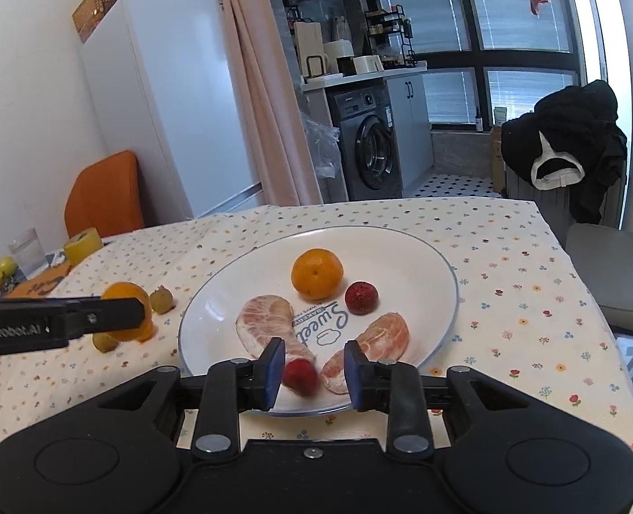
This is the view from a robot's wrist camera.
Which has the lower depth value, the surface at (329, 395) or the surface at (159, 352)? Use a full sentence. The surface at (329, 395) and the surface at (159, 352) differ in depth, and the closer of them is the surface at (329, 395).
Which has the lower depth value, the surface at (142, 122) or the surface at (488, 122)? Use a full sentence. The surface at (142, 122) and the surface at (488, 122) differ in depth, and the closer of them is the surface at (142, 122).
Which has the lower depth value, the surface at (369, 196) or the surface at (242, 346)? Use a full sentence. The surface at (369, 196) and the surface at (242, 346) differ in depth, and the closer of them is the surface at (242, 346).
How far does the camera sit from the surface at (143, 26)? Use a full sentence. Relative to the camera, the surface at (143, 26) sits at a depth of 755 mm.
